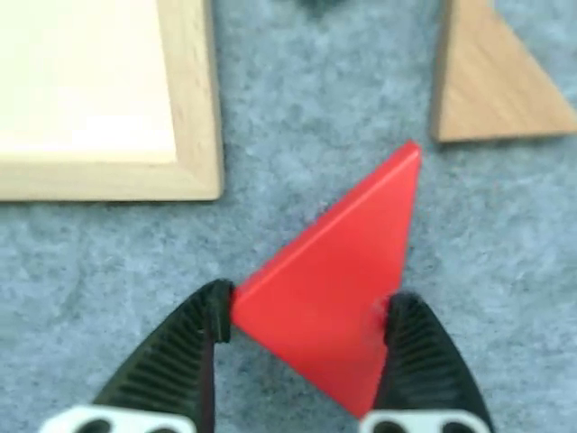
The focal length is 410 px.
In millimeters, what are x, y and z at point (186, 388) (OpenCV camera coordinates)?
(-22, 34, 82)

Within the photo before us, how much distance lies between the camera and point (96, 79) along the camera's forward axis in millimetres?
94

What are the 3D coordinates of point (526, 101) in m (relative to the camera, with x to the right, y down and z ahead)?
(0.050, -0.025, 0.090)

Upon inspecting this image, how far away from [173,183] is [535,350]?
12.4 cm

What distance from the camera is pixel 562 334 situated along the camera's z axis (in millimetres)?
130

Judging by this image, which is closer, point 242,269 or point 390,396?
point 390,396

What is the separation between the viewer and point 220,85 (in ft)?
0.322

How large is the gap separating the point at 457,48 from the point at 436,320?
0.063m

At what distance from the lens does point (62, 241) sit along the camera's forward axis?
0.116 meters

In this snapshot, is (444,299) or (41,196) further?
(444,299)

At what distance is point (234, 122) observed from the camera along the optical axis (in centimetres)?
10.2

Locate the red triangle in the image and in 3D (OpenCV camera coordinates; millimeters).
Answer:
(338, 289), at (11, 19, 109)

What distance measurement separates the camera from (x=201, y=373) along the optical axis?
0.086 meters

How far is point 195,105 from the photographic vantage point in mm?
91

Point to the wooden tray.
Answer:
(194, 136)

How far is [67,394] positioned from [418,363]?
0.402ft

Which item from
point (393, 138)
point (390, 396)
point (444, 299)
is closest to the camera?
point (390, 396)

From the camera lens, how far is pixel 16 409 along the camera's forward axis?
0.477 ft

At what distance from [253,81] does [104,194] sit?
0.045 m
